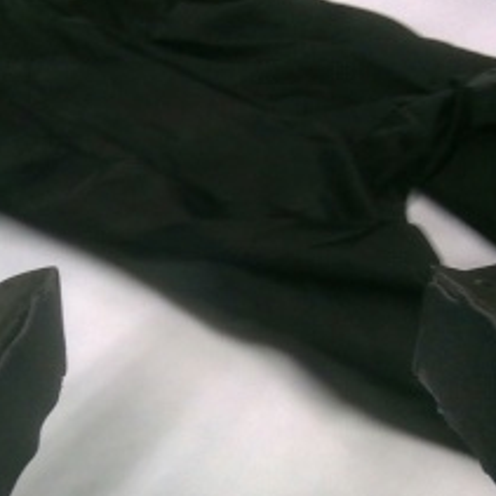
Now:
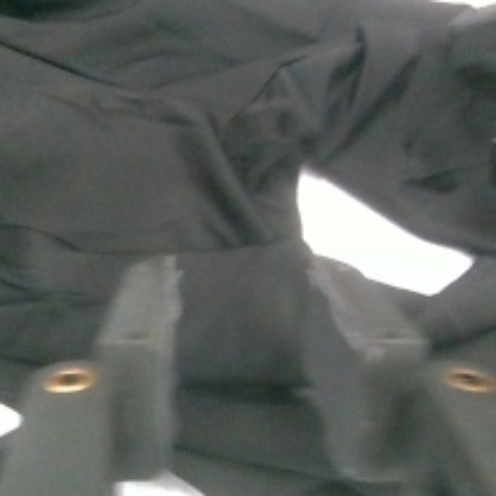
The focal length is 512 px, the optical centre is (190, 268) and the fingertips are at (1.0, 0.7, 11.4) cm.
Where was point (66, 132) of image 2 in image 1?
[238, 140]
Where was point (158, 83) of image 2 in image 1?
[304, 112]
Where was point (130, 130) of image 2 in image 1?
[283, 142]
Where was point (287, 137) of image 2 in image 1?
[408, 154]
